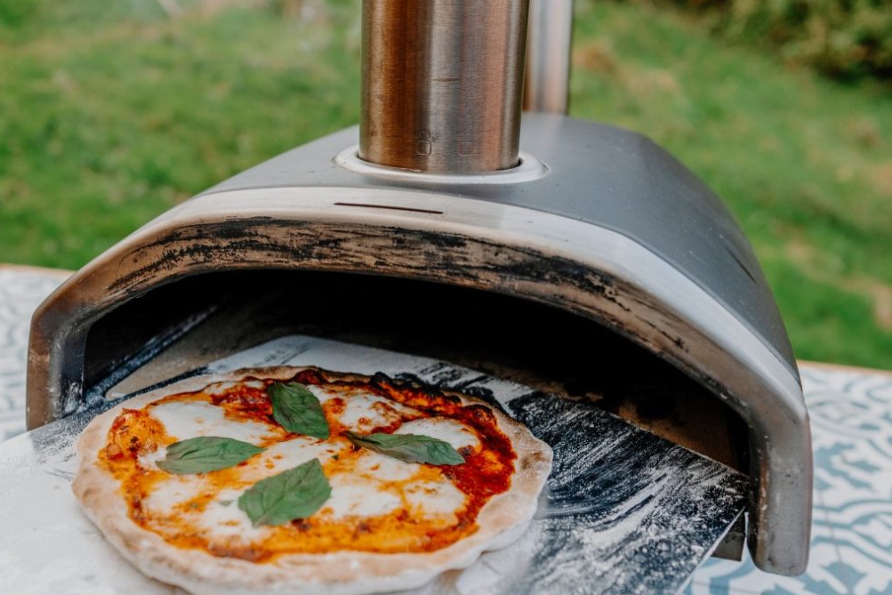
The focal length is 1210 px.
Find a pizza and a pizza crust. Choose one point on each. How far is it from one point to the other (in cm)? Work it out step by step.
Pizza: pixel (304, 483), depth ~ 54.5 cm
Pizza crust: pixel (300, 567), depth ~ 49.0 cm
Difference in the image plane ~ 2.7 cm
Depth difference = 54.5 - 49.0 = 5.5 cm
Straight-line distance = sqrt(difference in the image plane**2 + depth difference**2) = sqrt(2.7**2 + 5.5**2) = 6.1 cm
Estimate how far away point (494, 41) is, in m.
0.634
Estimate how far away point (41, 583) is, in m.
0.499
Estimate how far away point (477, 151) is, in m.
0.654
